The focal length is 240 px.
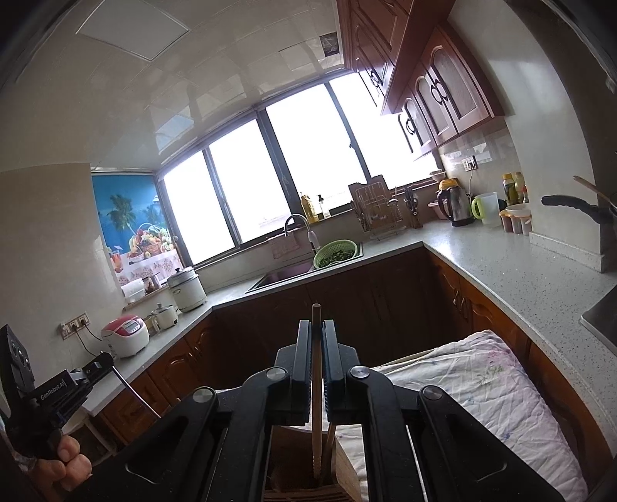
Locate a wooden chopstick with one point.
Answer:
[317,417]

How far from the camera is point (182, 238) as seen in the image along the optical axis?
2296 millimetres

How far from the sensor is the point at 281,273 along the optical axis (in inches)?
71.64

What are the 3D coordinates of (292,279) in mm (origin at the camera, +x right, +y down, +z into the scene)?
(-130, 86, 1446)

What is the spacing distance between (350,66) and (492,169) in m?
1.40

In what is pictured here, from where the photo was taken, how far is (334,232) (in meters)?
1.80

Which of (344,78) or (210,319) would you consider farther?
(344,78)

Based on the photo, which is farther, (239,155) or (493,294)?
(239,155)

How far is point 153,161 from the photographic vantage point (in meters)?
1.90

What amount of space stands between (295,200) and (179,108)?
1.29 m

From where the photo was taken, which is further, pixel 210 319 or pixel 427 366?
pixel 210 319

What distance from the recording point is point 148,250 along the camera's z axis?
184.0 centimetres

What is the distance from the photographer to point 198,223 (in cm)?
224.2

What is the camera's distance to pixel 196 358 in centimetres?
125.0

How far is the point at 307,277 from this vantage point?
1.36 meters

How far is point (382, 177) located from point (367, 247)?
1.884ft

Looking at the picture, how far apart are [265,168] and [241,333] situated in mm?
1420

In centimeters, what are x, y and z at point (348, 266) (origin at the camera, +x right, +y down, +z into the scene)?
(19.4, 0.8, 129.8)
